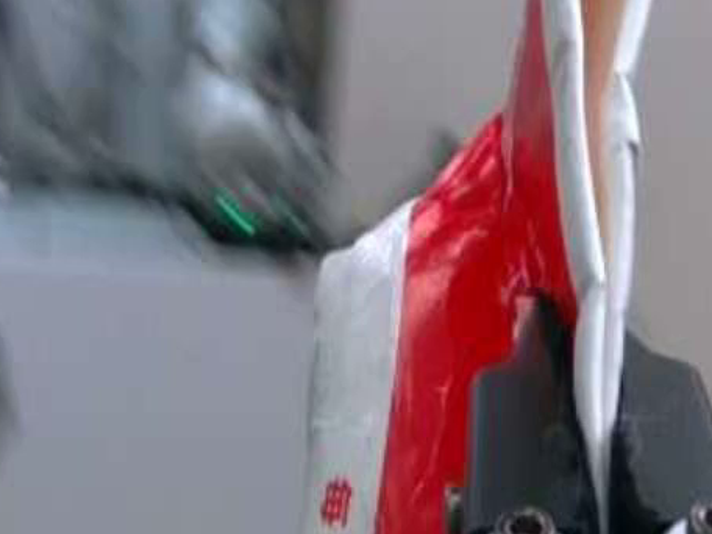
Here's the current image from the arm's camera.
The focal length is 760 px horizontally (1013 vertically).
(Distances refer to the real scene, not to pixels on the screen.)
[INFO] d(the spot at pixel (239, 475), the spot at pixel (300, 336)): 0.154 m
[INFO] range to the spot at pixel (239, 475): 1.001 m
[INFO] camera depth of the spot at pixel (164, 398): 0.938 m
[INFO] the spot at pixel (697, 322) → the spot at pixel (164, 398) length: 1.067 m
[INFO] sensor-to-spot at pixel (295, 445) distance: 1.045 m
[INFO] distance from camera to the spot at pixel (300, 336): 1.033 m
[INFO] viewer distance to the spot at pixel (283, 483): 1.037 m
